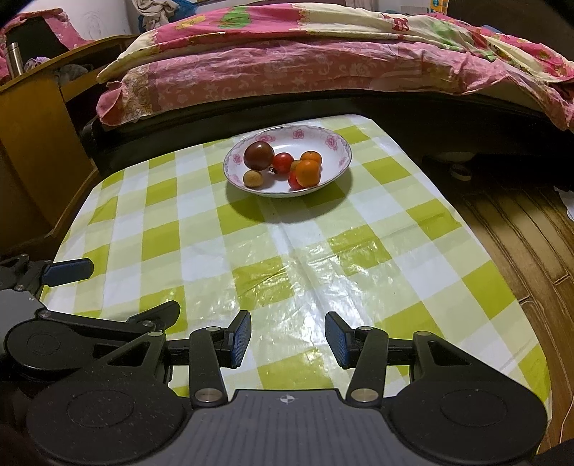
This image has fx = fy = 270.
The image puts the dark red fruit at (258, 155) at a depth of 330 millimetres.
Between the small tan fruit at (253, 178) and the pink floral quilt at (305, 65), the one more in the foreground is the small tan fruit.
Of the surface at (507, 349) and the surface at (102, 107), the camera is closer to the surface at (507, 349).
